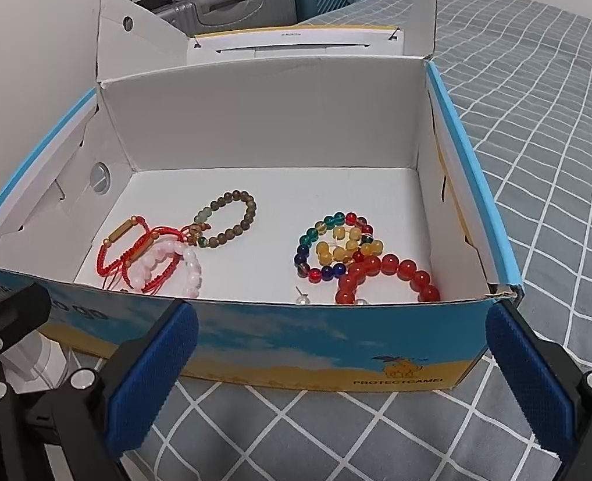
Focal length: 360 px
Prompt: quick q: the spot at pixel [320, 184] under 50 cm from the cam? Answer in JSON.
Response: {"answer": true}

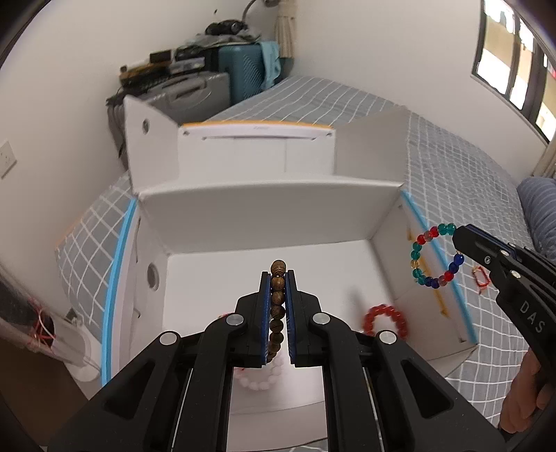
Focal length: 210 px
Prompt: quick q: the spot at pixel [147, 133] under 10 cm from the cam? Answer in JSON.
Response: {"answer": false}

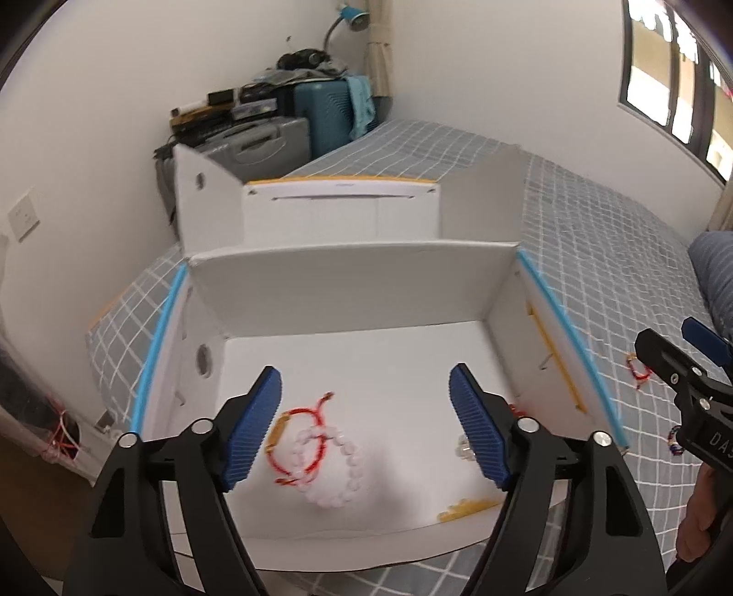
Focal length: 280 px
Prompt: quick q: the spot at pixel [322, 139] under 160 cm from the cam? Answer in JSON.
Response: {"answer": true}

